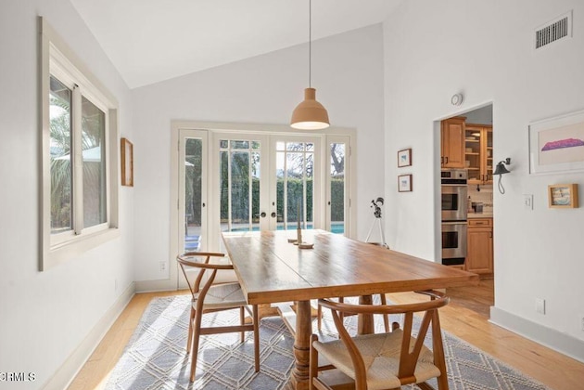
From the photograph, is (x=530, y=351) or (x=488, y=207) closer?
(x=530, y=351)

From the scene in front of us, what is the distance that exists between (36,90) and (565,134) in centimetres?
348

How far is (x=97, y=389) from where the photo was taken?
2.10 meters

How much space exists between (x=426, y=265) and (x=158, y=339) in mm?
2188

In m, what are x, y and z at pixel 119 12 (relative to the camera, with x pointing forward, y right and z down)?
(2.54, -1.25, -1.32)

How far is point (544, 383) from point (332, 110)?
373 cm

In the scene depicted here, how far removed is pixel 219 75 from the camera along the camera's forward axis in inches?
177

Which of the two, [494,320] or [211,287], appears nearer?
[211,287]

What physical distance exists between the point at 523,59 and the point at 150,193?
4.07 meters

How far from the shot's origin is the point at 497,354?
8.56 feet

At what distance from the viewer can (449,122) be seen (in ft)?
15.9

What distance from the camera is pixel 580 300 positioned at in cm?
254

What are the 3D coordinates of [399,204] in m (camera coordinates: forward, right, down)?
(4.80, 1.48, 0.13)

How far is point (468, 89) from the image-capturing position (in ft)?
11.9

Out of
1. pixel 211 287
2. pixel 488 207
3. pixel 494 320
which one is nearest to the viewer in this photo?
pixel 211 287

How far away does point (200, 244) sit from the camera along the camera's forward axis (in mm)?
4462

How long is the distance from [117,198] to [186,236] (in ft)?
3.86

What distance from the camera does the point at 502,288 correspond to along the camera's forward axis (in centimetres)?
322

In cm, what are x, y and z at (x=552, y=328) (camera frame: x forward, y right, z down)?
(273, 203, 104)

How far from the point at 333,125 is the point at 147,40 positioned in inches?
103

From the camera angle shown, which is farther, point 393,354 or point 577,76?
point 577,76

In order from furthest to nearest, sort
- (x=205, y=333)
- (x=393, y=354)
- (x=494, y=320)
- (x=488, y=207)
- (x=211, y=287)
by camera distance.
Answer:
(x=488, y=207) → (x=494, y=320) → (x=211, y=287) → (x=205, y=333) → (x=393, y=354)

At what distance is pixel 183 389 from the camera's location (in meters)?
2.11
